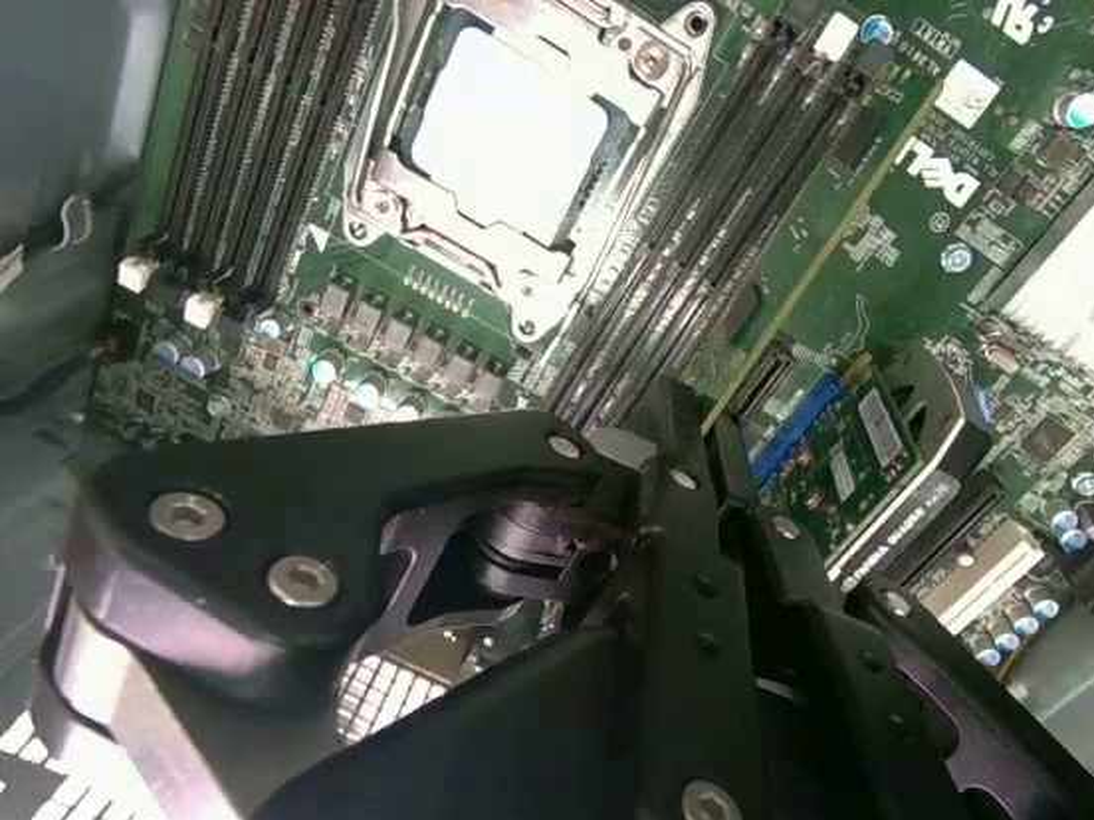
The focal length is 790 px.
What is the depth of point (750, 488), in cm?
14.3
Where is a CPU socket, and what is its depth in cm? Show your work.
Location: (526, 123)
Edges: (393, 48), (646, 191)
Apparent size = √((646 - 393)² + (191 - 48)²) = 291 px
Physical size ≈ 7.4 cm
Distance from the camera = focal length · physical size / apparent size = 790 · 7.4 / 291 = 20.1 cm
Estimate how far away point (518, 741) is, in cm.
7.1
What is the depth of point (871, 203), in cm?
21.2
